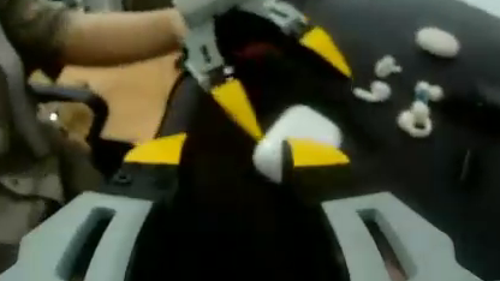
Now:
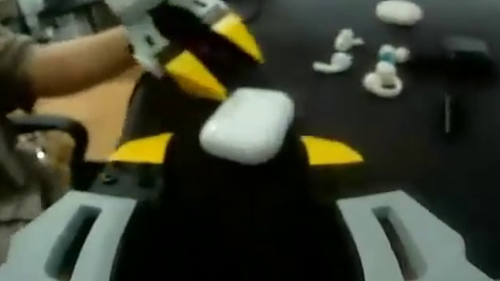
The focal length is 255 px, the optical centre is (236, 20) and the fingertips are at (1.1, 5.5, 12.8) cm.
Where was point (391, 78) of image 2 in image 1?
[423, 118]
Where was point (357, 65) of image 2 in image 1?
[394, 97]
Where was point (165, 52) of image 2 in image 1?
[218, 73]
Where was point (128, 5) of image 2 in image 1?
[195, 6]
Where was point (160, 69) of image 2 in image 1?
[207, 86]
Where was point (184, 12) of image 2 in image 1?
[258, 18]
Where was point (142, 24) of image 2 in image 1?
[203, 29]
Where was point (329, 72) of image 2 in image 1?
[369, 101]
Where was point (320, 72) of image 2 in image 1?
[360, 99]
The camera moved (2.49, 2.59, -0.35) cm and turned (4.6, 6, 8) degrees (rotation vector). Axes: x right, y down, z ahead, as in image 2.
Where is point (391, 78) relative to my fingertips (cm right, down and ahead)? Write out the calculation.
In image 1: (423, 118)
Lens distortion: too large to triangulate
Estimated depth ≈ 15.5 cm
Right of the camera ≈ 11.0 cm
Down from the camera ≈ 4.2 cm
From the fingertips = (right, down, depth) − fingertips = (11.0, 4.2, 15.5) − (1.1, 5.5, 12.8) = (9.9, -1.3, 2.7) cm
Between the fingers? no
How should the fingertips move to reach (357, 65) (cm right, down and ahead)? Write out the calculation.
In image 1: (394, 97)
Lens distortion: too large to triangulate
Estimated depth ≈ 20.3 cm
Right of the camera ≈ 10.6 cm
Down from the camera ≈ 3.9 cm
From the fingertips = (right, down, depth) − fingertips = (10.6, 3.9, 20.3) − (1.1, 5.5, 12.8) = (9.5, -1.6, 7.5) cm
Between the fingers? no
